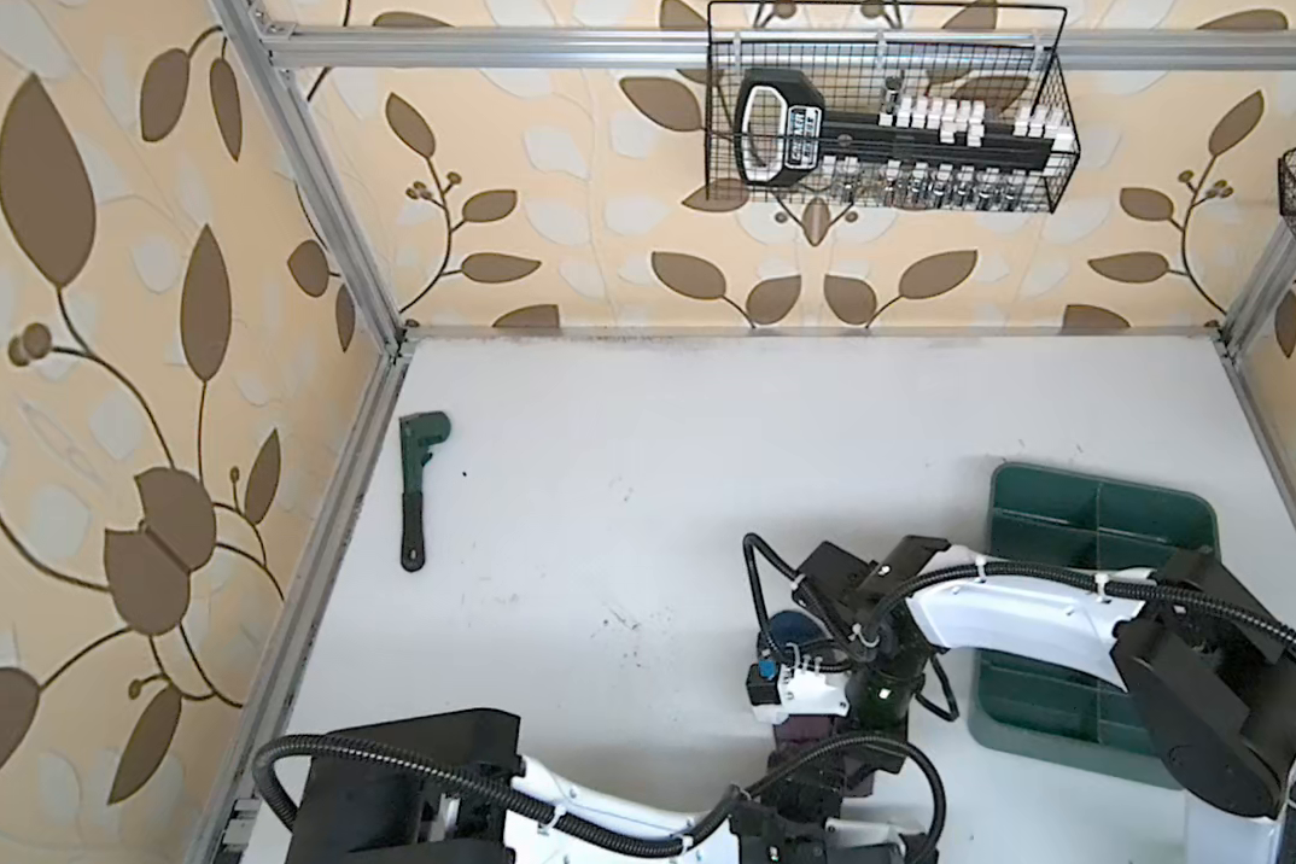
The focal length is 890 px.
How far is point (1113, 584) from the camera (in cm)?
53.5
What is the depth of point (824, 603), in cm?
75.3
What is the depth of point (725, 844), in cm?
56.4
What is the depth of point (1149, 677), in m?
0.481
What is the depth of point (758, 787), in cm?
65.0
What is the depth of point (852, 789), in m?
0.823
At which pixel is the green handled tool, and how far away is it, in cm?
(412, 492), 105.3 cm
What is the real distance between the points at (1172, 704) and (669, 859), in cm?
29.4
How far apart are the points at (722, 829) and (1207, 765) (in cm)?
28.3
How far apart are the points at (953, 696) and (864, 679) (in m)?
0.084
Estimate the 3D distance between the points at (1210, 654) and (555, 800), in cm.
40.1
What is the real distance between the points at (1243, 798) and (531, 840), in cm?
38.0
